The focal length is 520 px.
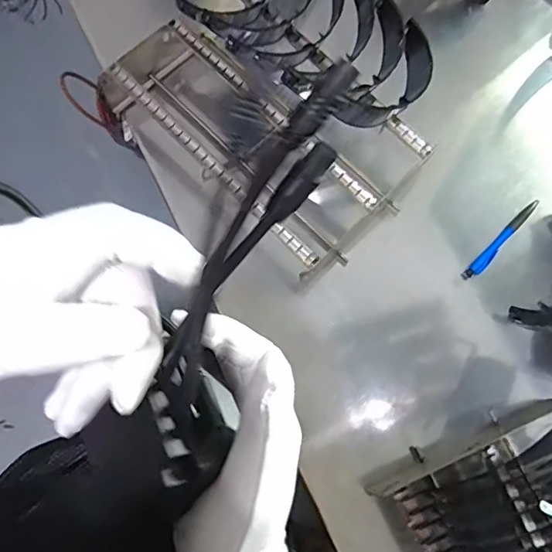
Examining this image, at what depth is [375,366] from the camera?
117.1cm

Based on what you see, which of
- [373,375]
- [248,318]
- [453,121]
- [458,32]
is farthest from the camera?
[373,375]

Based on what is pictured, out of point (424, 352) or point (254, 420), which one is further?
point (424, 352)

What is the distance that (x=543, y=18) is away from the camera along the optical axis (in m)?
0.714

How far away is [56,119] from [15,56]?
9.30 inches

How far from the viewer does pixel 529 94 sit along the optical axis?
0.744 m

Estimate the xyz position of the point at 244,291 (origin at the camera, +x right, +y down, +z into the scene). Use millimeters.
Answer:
(-36, 17, 589)

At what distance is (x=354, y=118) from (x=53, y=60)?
4.279 ft

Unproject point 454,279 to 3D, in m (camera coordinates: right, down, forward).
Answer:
(0.376, 0.007, 1.088)

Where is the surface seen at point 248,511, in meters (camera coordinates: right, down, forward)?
(-0.012, 0.105, 0.231)

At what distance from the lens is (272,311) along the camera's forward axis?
1.935ft

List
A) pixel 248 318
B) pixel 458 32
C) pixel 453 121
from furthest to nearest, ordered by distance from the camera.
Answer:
pixel 453 121, pixel 458 32, pixel 248 318

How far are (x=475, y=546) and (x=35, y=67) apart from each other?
1.604m

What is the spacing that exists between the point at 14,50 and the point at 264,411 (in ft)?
5.443

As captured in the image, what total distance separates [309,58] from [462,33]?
266mm

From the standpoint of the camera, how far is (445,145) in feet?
3.494

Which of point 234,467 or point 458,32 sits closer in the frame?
point 234,467

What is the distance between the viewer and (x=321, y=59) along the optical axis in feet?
1.860

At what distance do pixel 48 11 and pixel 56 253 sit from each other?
65.87 inches

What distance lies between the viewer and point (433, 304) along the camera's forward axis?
1.112 metres

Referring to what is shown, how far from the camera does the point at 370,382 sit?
1.171m

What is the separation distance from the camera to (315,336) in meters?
1.203

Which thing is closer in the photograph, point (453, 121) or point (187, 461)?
point (187, 461)
